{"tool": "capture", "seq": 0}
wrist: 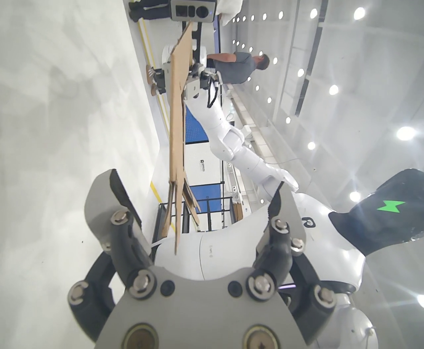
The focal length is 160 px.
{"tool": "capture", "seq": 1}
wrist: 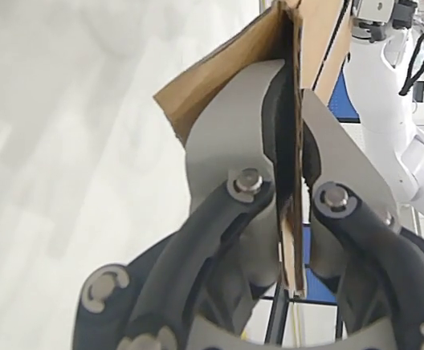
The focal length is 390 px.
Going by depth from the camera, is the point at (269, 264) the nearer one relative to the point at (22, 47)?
yes
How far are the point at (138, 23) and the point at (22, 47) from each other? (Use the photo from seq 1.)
Close to 12cm.
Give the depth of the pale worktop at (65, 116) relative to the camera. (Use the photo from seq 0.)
23cm, roughly.
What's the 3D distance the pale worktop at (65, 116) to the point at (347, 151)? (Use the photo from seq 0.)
About 403cm.
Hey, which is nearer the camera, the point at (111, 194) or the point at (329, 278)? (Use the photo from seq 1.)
Pretty sure it's the point at (329, 278).
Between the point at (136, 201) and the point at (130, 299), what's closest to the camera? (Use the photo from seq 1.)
The point at (130, 299), I think.
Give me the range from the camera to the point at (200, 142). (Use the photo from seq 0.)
361cm from the camera.
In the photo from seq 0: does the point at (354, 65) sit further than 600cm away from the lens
no
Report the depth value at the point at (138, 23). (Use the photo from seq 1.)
31cm or so.
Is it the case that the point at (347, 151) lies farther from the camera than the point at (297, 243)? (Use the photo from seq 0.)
yes
